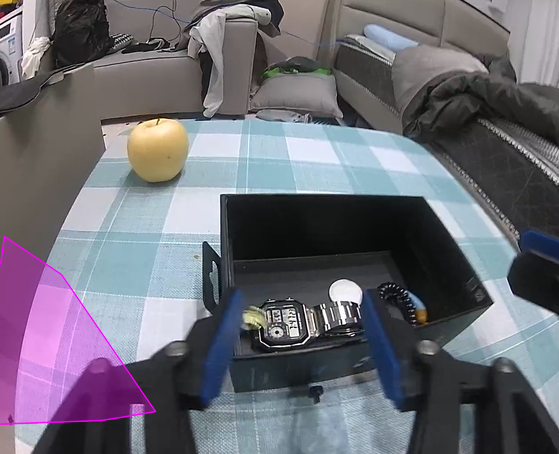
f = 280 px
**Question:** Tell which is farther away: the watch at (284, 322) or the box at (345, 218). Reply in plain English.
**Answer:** From the camera's viewpoint, the farther of the watch at (284, 322) and the box at (345, 218) is the box.

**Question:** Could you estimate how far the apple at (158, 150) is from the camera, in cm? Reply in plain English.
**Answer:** The camera sees the apple at (158, 150) at a depth of 26.5 cm.

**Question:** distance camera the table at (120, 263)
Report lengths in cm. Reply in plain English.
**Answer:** The table at (120, 263) sits 21.8 cm from the camera.

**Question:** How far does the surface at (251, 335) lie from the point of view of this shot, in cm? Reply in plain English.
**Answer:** Measured from the camera, the surface at (251, 335) is 18.3 cm away.

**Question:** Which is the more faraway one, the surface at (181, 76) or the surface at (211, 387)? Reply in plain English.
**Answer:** Out of the surface at (181, 76) and the surface at (211, 387), the one further from the camera is the surface at (181, 76).

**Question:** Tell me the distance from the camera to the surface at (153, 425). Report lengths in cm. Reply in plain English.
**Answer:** Measured from the camera, the surface at (153, 425) is 4.7 cm away.

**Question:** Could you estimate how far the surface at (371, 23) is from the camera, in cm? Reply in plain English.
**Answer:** From the lens, the surface at (371, 23) is about 140.6 cm away.

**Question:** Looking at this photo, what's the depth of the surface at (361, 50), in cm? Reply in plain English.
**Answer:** The depth of the surface at (361, 50) is 120.8 cm.

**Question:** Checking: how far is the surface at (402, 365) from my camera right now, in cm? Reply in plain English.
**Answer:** The surface at (402, 365) has a depth from the camera of 6.8 cm.

